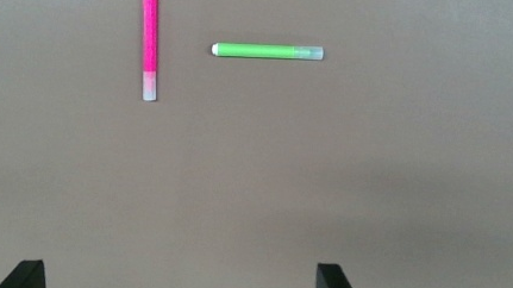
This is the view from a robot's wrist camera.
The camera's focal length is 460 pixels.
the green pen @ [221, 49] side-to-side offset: Right by 2.2 centimetres
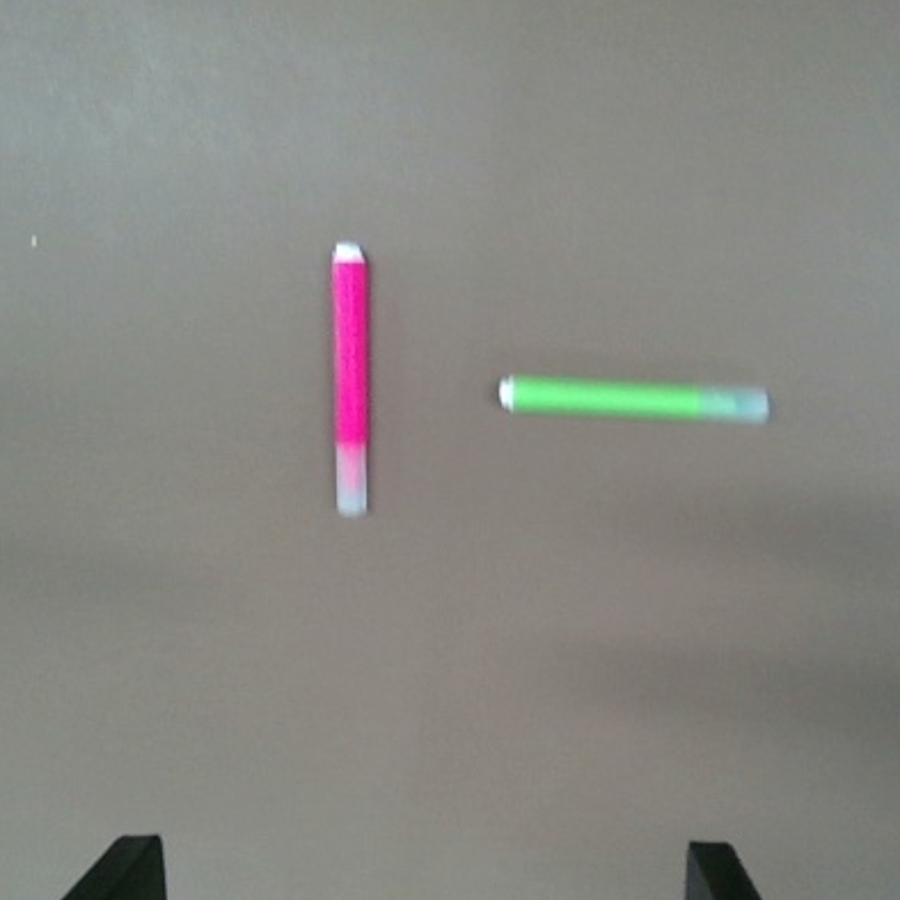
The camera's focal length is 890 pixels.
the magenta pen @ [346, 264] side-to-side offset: Left by 5.8 centimetres
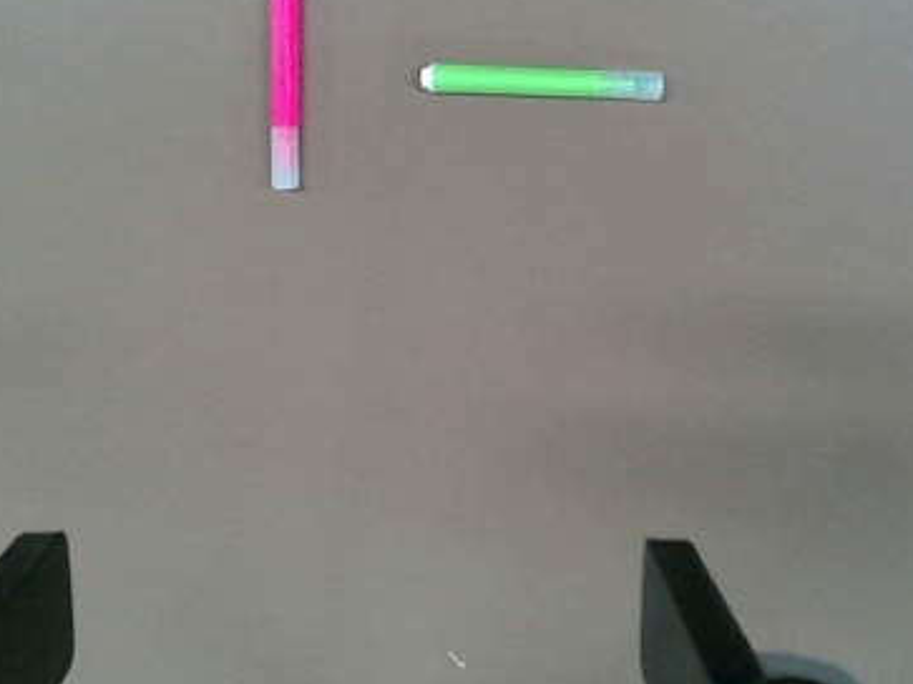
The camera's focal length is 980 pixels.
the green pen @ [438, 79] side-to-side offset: Right by 1.9 centimetres
